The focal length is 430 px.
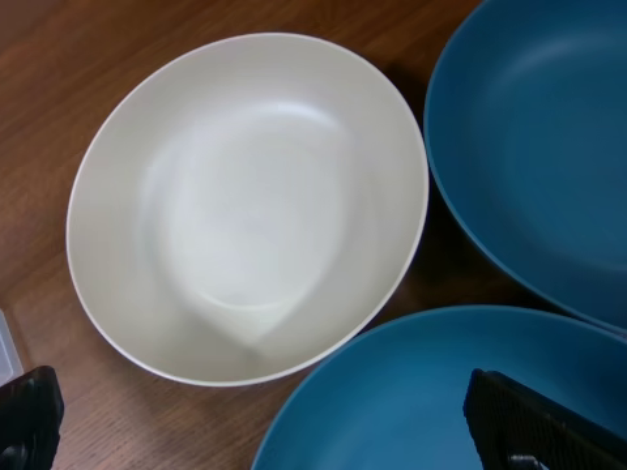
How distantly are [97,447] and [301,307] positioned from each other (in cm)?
14.6

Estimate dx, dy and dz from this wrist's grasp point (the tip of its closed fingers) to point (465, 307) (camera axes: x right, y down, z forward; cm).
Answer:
(7.2, -0.4, 8.8)

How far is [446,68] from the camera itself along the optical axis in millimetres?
228

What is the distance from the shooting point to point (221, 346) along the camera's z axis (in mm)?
239

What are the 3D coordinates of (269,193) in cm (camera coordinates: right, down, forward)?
(-2.9, -2.7, 27.2)

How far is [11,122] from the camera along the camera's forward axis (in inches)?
13.41

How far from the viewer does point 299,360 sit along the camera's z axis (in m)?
0.197

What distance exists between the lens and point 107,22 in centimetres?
35.8

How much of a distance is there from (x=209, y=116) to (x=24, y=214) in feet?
0.542

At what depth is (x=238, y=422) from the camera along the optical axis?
0.230 meters

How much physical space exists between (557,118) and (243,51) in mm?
192

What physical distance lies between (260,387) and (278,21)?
0.863ft

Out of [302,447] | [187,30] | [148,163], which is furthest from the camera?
[187,30]

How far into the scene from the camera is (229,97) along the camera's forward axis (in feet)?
0.931

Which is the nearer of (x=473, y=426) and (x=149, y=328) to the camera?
(x=473, y=426)

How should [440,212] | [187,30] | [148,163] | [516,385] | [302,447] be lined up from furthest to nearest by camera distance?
[187,30], [148,163], [440,212], [302,447], [516,385]

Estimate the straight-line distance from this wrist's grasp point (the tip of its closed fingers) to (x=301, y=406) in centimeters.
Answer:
10.3

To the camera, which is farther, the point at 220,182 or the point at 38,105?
the point at 38,105

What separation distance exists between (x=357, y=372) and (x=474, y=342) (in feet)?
0.184

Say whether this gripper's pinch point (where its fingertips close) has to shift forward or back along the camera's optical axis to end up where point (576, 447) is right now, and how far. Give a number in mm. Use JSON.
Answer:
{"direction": "back", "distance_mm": 27}

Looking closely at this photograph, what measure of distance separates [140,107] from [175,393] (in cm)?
18.1

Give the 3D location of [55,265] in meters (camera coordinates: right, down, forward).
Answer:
(-0.183, 0.022, 0.284)

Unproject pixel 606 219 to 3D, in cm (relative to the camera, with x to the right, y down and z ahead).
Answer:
(15.2, -0.8, 23.4)

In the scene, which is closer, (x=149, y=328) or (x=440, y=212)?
(x=149, y=328)

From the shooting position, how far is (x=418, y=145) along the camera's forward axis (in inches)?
8.31

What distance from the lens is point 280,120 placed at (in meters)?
0.286

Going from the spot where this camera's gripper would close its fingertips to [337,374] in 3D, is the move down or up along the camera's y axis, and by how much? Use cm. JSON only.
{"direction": "down", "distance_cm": 2.9}
